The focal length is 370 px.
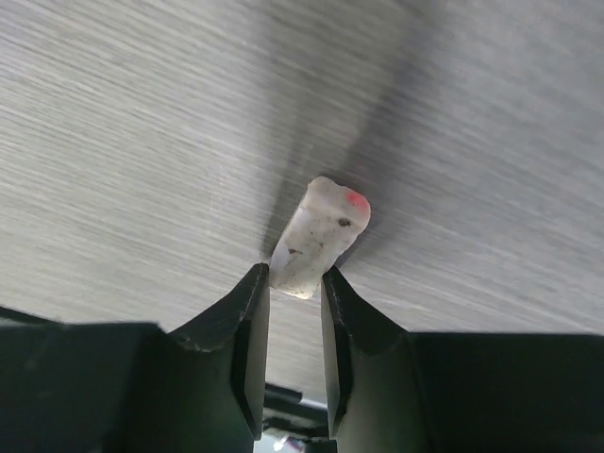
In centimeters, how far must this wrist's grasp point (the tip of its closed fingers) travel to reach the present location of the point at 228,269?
3.3

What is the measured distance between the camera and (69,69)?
9.9 centimetres

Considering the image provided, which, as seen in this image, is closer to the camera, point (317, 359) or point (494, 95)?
point (494, 95)

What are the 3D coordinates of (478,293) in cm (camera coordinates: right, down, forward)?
(7.2, 2.8, 15.1)

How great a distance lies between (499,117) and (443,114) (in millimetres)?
14

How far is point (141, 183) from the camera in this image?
129 mm

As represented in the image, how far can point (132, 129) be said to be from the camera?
112 mm

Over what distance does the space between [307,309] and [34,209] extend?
0.126m

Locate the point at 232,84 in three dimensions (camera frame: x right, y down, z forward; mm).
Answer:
(-18, -37, 96)

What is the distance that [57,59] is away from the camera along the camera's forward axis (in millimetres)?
97

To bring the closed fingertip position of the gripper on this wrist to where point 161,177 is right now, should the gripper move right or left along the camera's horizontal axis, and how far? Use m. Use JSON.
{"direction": "left", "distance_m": 0.045}

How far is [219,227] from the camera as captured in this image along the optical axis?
0.466 feet

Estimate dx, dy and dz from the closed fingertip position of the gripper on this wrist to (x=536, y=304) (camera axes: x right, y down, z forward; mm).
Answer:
(99, 14, 1)

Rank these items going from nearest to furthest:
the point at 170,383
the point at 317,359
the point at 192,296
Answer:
the point at 170,383
the point at 192,296
the point at 317,359

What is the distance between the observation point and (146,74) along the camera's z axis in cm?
9.7

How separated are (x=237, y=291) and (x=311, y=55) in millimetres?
67

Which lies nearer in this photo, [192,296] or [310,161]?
[310,161]

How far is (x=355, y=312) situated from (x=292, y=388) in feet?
0.695

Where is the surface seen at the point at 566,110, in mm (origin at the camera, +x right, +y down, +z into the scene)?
(64, -28, 88)

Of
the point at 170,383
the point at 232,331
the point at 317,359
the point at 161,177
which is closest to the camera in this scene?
the point at 170,383

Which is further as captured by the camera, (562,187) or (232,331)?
(562,187)

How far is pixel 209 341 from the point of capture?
0.069 metres

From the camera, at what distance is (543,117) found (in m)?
0.090

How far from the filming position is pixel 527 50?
0.080m

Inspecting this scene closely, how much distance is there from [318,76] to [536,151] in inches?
2.41

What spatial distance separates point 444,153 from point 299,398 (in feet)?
0.834

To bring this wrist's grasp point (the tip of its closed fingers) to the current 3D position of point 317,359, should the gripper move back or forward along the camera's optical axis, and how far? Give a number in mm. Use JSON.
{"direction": "forward", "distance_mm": 77}
